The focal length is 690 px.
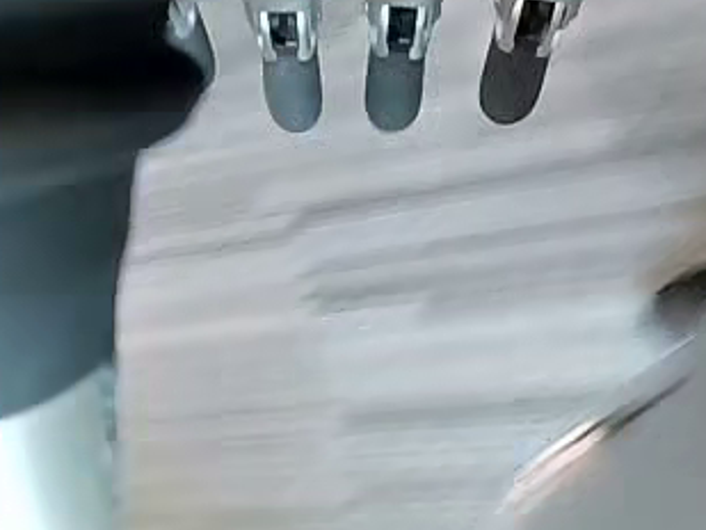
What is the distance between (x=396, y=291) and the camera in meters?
0.506

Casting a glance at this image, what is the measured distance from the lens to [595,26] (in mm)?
455

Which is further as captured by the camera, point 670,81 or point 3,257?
point 670,81

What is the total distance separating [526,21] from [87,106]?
0.349ft

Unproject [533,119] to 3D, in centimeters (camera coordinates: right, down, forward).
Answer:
(12.3, -9.9, 47.3)

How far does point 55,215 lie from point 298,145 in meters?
0.472

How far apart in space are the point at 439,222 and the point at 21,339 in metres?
0.450

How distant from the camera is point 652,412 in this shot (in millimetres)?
233

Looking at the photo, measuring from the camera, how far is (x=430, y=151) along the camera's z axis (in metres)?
0.495

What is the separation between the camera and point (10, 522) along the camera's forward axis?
6.0 centimetres

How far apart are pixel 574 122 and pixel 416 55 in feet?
1.088

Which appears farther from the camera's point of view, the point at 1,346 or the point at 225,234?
the point at 225,234

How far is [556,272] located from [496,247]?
44 mm

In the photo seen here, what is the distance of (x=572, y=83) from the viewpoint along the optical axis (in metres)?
0.463

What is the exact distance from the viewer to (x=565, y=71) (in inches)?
18.25

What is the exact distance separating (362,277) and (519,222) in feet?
0.394

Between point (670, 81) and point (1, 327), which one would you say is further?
point (670, 81)

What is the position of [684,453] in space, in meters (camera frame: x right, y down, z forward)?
(0.093, 0.053, 0.192)

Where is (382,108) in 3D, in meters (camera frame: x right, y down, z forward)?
(0.008, -0.040, 0.176)

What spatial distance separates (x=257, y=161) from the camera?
1.740 ft

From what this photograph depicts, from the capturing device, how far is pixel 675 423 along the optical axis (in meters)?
0.209
